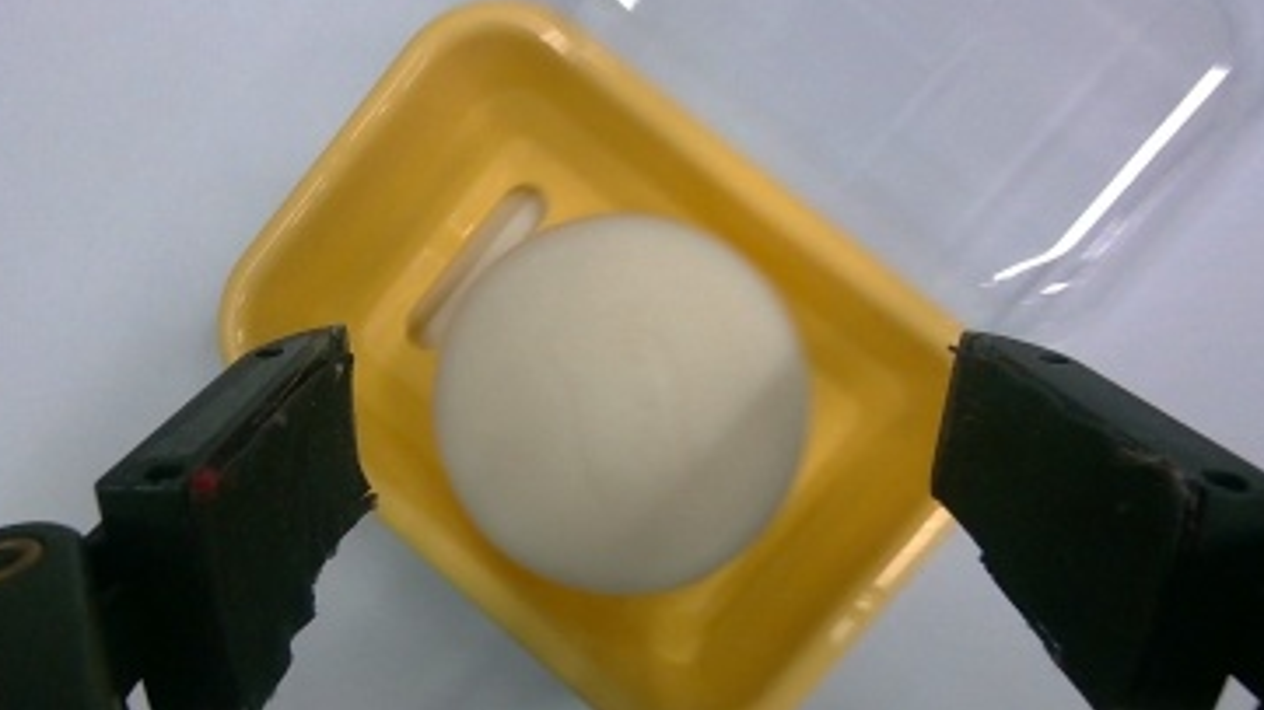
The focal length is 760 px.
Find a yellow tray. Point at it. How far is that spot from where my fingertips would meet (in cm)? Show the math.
Where the fingertips would meet: at (642, 400), depth ≈ 11.4 cm
Yellow tray: at (344, 208), depth ≈ 14.6 cm
Ahead = object depth - fingertip depth = 14.6 - 11.4 = 3.2 cm
Right of the fingertips ≈ -5.4 cm
Down from the fingertips ≈ -3.5 cm
Total distance = √(ahead² + right² + down²) = √(3.2² + (-5.4)² + (-3.5)²) = 7.2 cm
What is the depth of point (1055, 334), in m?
0.162
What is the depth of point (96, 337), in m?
0.188
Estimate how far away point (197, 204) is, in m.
0.185
